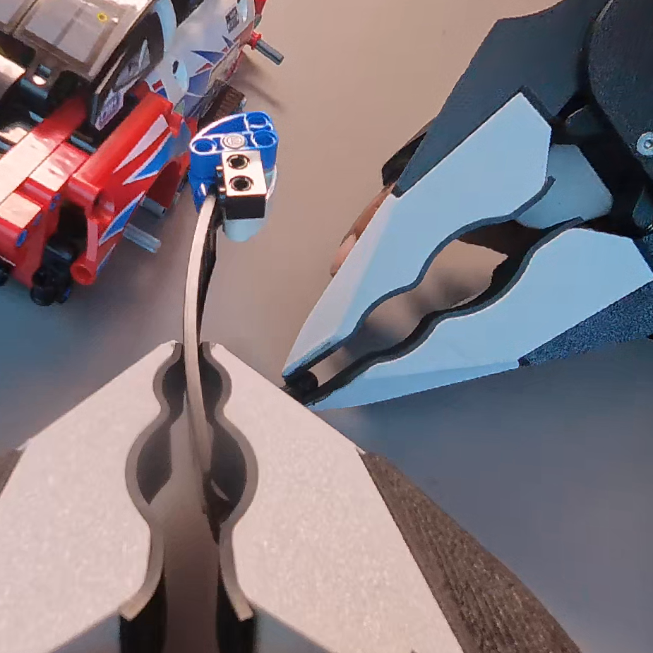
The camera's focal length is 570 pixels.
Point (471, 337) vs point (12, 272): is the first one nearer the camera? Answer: no
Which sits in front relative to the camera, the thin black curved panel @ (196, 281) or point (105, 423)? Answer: point (105, 423)
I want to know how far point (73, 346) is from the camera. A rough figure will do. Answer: 0.17 meters
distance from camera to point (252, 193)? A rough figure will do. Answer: 0.15 meters
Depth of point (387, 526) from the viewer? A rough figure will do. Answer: 0.08 meters
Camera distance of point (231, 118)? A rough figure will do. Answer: 0.16 meters
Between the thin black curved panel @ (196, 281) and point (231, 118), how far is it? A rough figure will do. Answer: 0.05 meters
